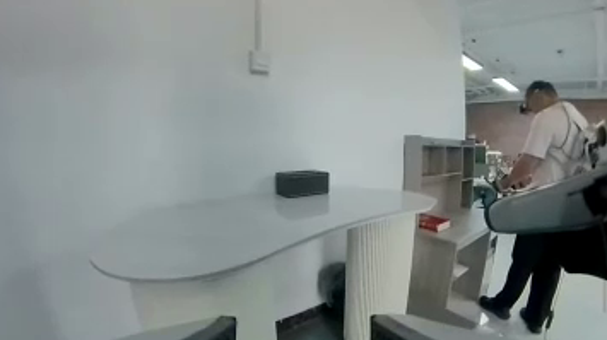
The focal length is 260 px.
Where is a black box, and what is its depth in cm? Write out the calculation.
Location: (294, 185)
Opposite edges: (276, 184), (327, 184)
Span in pixels = 327 − 276 = 51 px
True span ≈ 22.7 cm
Distance from the camera = focal length × true span / span in pixels = 260 × 22.7 / 51 = 115.7 cm
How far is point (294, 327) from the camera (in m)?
1.356
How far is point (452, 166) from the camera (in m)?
1.891
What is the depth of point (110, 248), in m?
0.530
